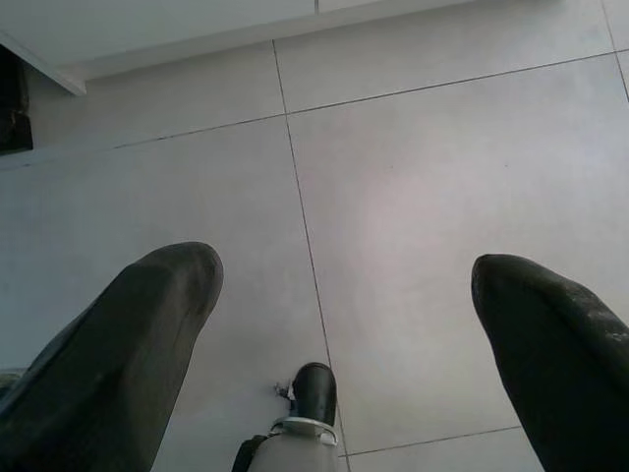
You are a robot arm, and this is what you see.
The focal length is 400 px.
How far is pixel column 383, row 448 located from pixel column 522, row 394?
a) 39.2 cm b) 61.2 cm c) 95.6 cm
b
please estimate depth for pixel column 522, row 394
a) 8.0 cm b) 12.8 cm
a
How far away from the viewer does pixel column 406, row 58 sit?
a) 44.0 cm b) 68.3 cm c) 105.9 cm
b
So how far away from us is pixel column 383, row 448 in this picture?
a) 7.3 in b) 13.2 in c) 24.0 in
c
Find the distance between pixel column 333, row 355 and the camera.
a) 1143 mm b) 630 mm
b
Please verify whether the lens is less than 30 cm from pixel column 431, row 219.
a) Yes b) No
b
